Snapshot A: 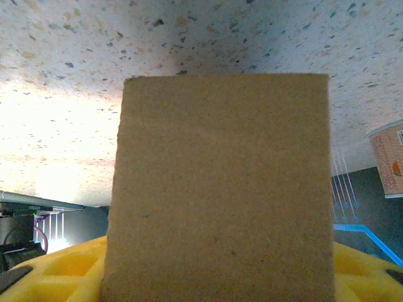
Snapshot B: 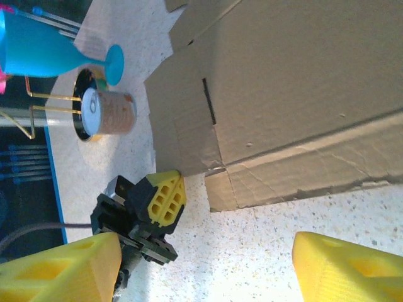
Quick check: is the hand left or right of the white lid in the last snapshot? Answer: Right
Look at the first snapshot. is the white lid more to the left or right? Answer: Right
